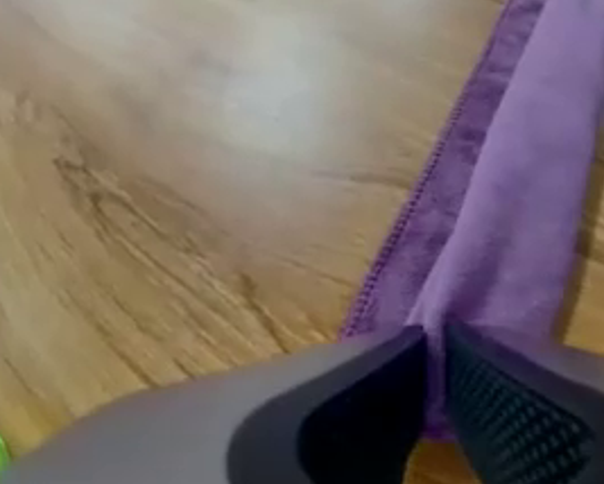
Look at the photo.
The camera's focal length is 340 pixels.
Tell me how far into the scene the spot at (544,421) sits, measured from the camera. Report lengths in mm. 58 millimetres
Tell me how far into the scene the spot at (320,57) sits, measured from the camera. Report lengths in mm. 162 millimetres
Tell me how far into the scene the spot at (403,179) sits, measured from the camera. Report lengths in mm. 137 millimetres
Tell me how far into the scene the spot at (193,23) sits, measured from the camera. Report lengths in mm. 191 millimetres
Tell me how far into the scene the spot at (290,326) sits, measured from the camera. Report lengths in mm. 138 millimetres
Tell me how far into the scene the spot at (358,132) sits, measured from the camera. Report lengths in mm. 147 millimetres
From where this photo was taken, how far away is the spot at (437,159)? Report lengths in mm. 135 millimetres
